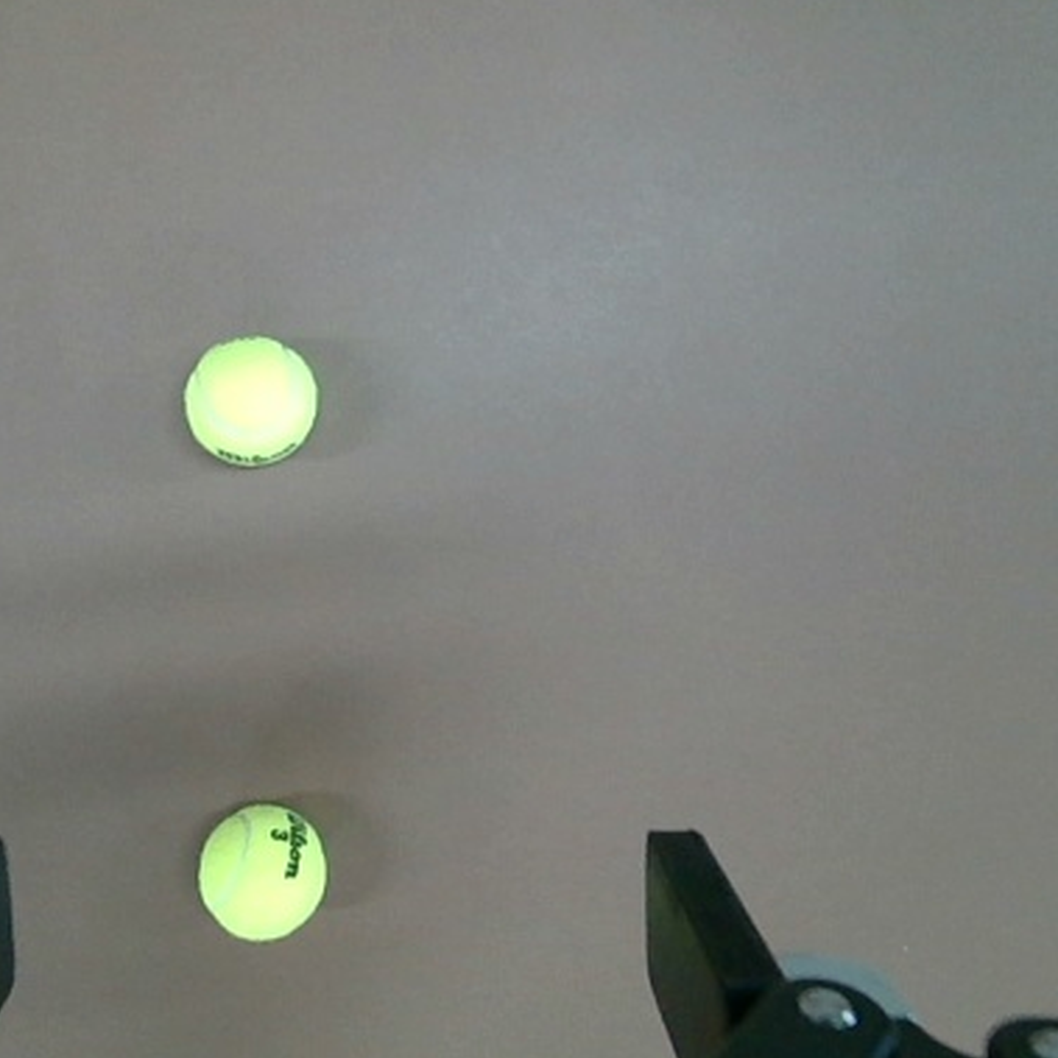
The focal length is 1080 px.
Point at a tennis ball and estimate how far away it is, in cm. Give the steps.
Location: (261, 858)
Edge pixels: (262, 805), (262, 939)
Apparent size = 939 - 805 = 134 px
Actual size ≈ 6.6 cm
Depth = focal length · actual size / apparent size = 1080 · 6.6 / 134 = 53.2 cm
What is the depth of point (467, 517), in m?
0.60
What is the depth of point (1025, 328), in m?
0.60
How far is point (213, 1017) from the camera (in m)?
0.62
